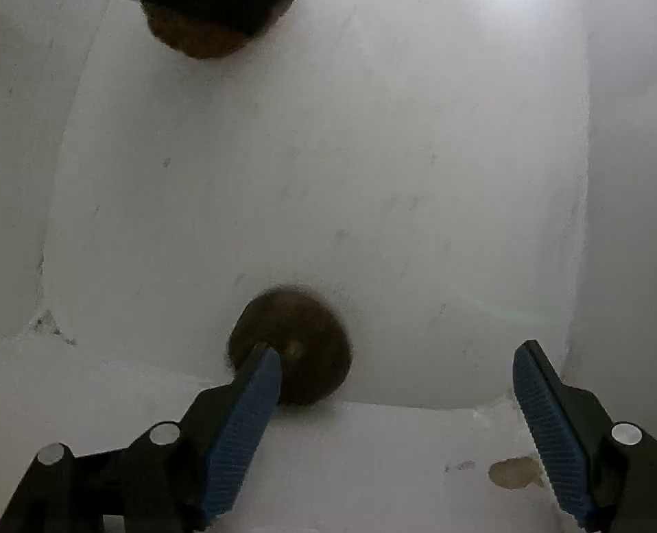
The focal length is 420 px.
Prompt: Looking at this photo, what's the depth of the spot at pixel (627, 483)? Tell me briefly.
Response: The camera is 2.1 inches from the spot at pixel (627, 483).

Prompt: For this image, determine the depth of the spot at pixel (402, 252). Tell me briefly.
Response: Around 5.9 inches.

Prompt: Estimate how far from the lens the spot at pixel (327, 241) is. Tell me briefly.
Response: Its depth is about 5.8 inches.

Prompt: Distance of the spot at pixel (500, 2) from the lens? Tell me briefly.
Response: Maybe 5.7 inches.

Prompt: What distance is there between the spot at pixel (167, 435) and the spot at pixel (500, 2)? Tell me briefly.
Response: ~7.7 inches

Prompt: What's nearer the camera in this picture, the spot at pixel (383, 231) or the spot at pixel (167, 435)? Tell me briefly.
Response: It's the spot at pixel (167, 435).

